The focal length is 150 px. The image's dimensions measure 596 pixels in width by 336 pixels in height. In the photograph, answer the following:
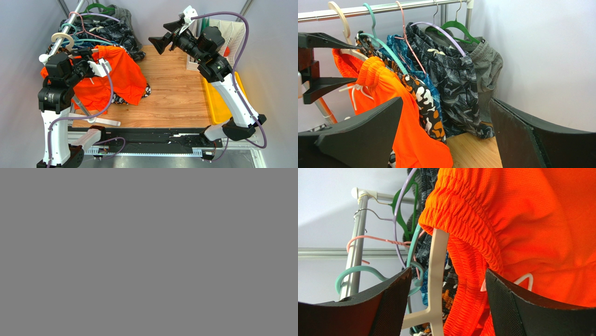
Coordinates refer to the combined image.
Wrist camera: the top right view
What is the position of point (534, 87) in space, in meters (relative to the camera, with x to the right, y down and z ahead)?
(0.349, 0.017, 0.584)

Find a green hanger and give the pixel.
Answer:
(460, 26)

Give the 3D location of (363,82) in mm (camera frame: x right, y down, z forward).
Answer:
(-191, 0, 351)

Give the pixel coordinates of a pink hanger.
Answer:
[404,31]

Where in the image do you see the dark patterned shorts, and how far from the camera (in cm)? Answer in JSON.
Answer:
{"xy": [457, 84], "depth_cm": 52.3}

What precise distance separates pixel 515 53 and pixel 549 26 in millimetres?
146

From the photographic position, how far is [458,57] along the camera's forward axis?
1.529 ft

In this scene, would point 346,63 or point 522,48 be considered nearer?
point 346,63

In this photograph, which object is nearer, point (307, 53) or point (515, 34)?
point (307, 53)

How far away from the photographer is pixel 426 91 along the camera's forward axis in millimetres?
364

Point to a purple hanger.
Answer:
(438,29)

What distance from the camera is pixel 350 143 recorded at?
71 millimetres

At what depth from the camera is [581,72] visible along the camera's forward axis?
44.7cm

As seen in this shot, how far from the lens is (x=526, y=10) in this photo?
506 millimetres

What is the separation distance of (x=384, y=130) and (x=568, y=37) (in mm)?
554

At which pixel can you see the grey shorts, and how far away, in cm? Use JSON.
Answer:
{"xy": [489, 68], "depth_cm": 55.8}

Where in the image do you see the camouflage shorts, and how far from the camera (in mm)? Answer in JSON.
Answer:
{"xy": [426, 103], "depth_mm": 365}

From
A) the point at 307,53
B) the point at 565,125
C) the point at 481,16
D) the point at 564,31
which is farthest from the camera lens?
the point at 481,16

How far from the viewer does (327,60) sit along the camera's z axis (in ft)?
2.118

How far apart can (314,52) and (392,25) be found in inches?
13.17

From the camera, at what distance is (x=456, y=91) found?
54.4 centimetres

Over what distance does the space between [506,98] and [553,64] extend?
0.885 ft

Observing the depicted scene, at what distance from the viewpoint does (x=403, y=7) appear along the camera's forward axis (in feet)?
1.368
